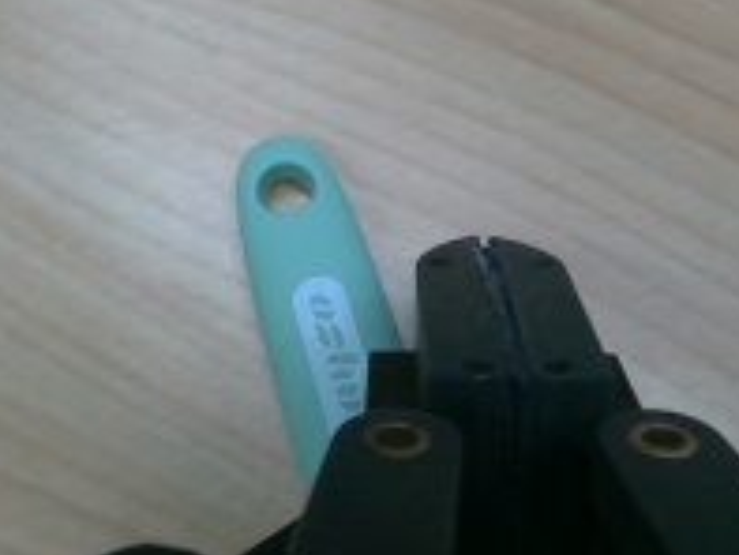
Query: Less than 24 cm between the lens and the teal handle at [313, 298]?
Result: yes
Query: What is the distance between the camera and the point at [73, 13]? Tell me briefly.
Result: Close to 12.9 cm.
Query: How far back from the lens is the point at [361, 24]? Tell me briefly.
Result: Looks like 12.9 cm.
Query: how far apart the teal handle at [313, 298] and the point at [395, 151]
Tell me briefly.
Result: Around 2.7 cm.
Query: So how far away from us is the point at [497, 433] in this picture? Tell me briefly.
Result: Maybe 7.6 cm.
